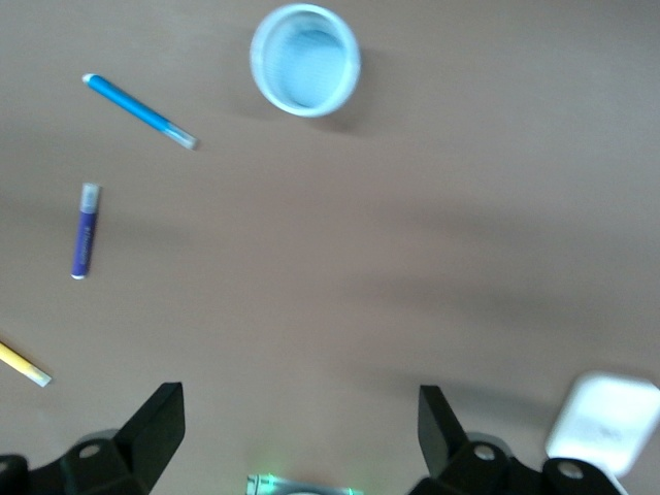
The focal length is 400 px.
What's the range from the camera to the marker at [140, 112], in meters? Approximately 0.445 meters.
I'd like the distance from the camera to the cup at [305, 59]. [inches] Its depth is about 16.5 inches.
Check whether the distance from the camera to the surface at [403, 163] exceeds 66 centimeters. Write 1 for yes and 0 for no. 0
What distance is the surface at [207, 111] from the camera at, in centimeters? Depth: 45.2 centimeters.
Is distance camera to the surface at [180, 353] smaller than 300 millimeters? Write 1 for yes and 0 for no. 0
